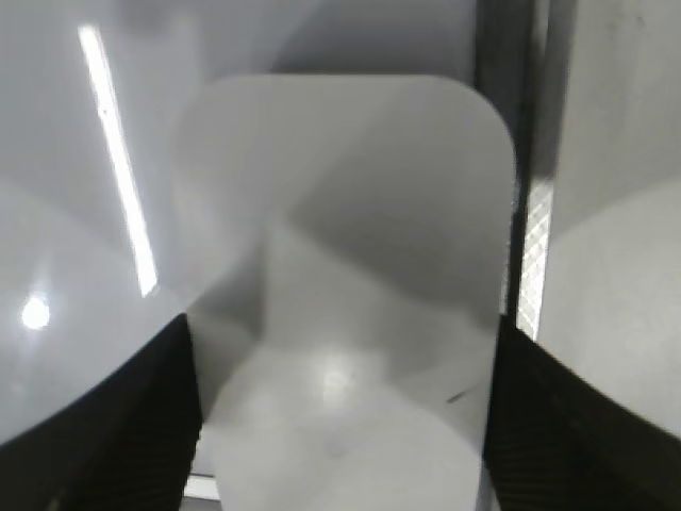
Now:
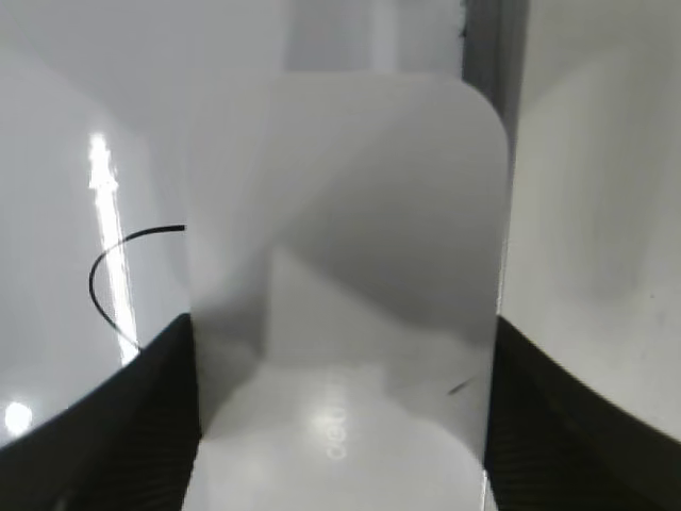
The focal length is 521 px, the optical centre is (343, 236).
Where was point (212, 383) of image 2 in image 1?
moved
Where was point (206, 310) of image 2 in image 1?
moved
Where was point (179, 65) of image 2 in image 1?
out of view
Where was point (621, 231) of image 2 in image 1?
out of view
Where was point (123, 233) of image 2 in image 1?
out of view
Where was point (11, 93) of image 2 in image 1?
out of view
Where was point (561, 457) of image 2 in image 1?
on the gripper
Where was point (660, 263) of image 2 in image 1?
out of view
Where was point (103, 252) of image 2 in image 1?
out of view
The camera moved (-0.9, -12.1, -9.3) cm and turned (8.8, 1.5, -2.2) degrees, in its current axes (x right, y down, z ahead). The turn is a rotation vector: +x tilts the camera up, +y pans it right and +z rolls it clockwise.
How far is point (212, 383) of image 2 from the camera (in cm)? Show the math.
Match in image 1: it moved, so can't triangulate
Depth ≈ 10.7 cm
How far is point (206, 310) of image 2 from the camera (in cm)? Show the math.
Match in image 1: it moved, so can't triangulate
Depth ≈ 10.3 cm
